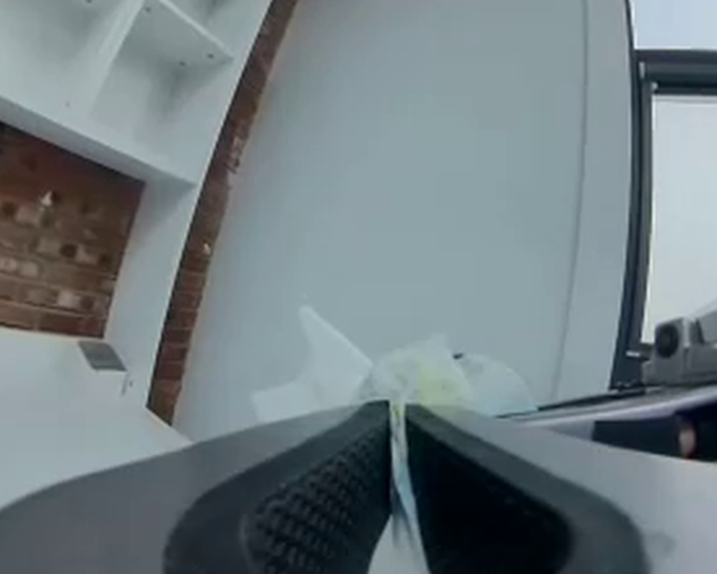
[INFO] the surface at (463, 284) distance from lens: 0.82 meters
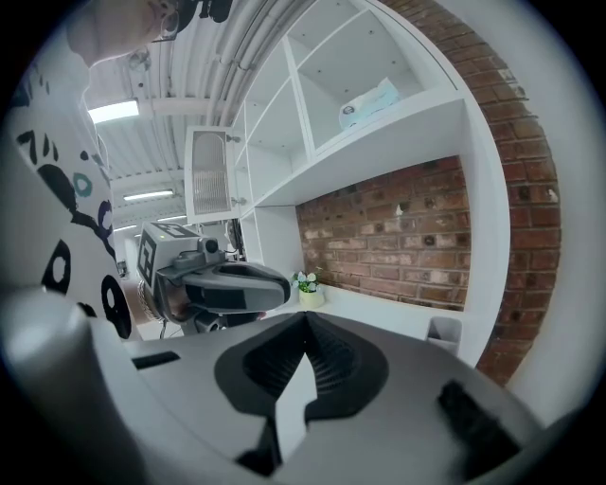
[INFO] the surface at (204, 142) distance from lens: 0.69 meters
